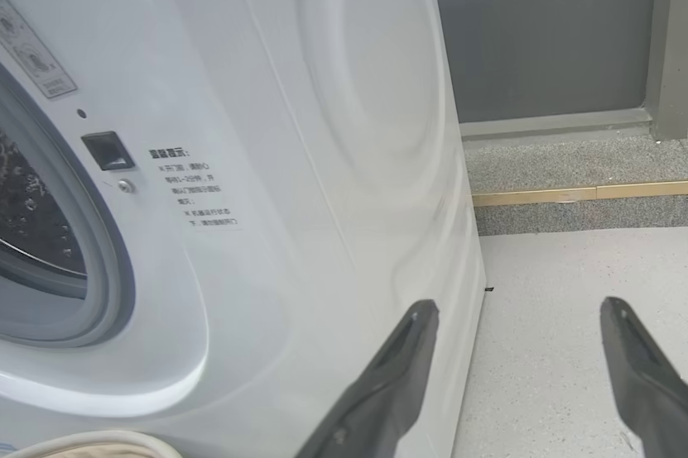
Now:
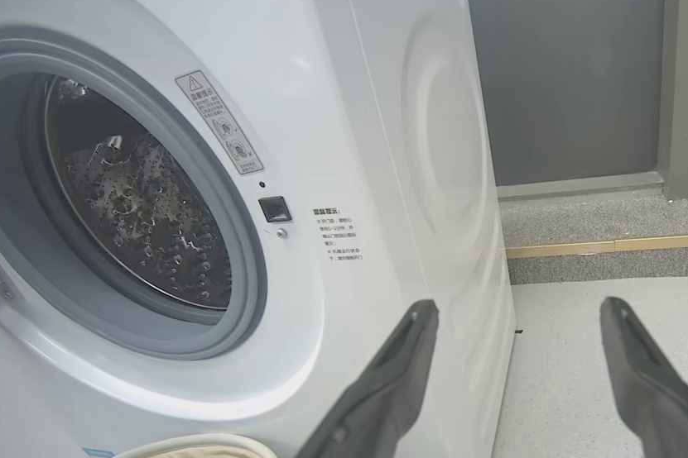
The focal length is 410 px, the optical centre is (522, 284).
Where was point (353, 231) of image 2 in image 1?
[214, 184]
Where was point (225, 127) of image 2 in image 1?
[6, 23]
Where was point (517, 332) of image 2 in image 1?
[486, 290]
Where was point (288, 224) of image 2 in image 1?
[132, 173]
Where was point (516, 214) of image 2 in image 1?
[487, 155]
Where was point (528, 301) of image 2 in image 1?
[499, 254]
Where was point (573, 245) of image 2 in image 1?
[549, 192]
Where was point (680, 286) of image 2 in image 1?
[666, 238]
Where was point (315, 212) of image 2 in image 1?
[152, 154]
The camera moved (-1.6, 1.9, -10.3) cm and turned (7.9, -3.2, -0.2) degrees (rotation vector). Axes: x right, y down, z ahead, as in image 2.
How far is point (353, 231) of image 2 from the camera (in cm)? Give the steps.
In image 1: (214, 184)
Lens distortion: too large to triangulate
Depth: about 33.9 cm
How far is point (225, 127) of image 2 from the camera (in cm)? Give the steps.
In image 1: (6, 23)
Lens distortion: too large to triangulate
Depth: about 32.4 cm
